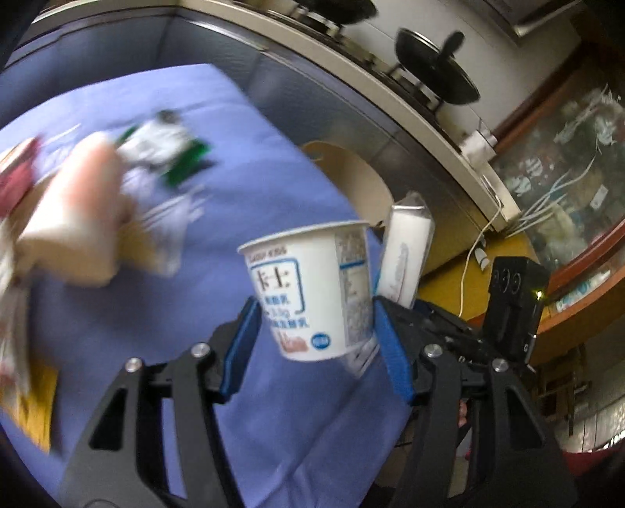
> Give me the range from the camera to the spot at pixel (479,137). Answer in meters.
0.480 meters
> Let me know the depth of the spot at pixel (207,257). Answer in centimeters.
17.7 centimeters
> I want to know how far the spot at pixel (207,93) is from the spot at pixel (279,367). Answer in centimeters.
33.8 centimeters
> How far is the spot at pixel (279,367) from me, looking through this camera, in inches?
6.8 inches
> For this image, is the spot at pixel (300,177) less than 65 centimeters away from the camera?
yes
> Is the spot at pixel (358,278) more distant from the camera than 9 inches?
no
